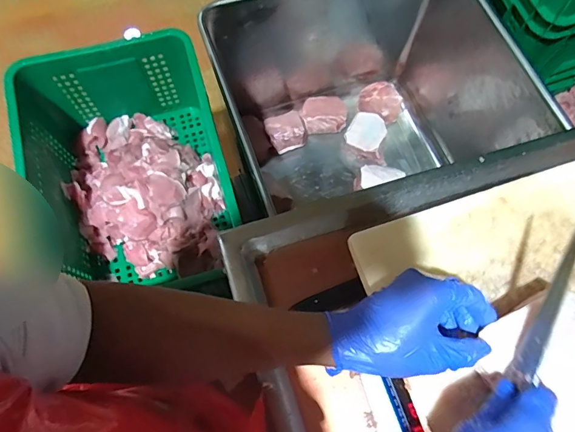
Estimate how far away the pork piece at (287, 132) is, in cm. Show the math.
Opposite edges: (279, 114), (293, 149)
Physical size ≈ 12.5 cm
Size in pixels = √((293 − 279)² + (149 − 114)²) = 38 px
Focal length ≈ 420 px
Distance from the camera = focal length × physical size / size in pixels = 420 × 12.5 / 38 = 138.2 cm
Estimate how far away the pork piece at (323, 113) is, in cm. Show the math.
Opposite edges: (300, 115), (347, 115)
Physical size ≈ 15.7 cm
Size in pixels = 347 − 300 = 47 px
Distance from the camera = focal length × physical size / size in pixels = 420 × 15.7 / 47 = 140.3 cm
